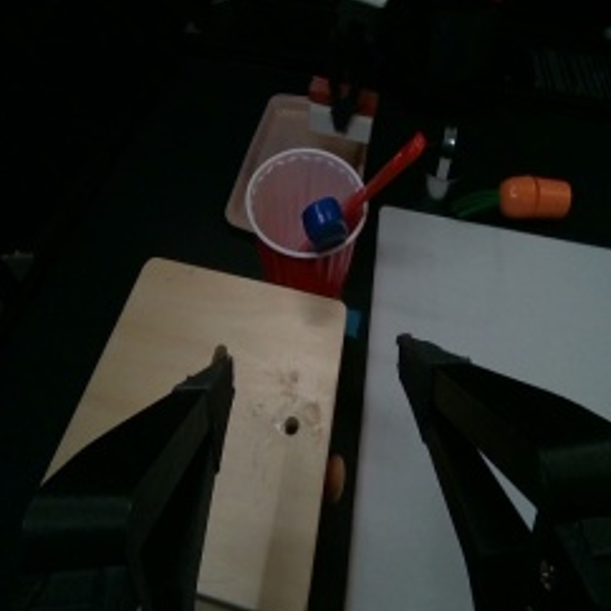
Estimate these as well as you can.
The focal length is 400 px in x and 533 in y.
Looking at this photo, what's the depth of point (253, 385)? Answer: 24.8 centimeters.
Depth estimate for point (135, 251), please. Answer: 45.2 centimeters.
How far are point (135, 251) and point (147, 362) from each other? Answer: 23.1 centimeters.
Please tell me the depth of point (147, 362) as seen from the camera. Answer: 25.4 centimeters.
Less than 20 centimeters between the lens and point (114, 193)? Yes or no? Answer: No.
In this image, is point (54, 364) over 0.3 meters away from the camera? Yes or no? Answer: Yes.
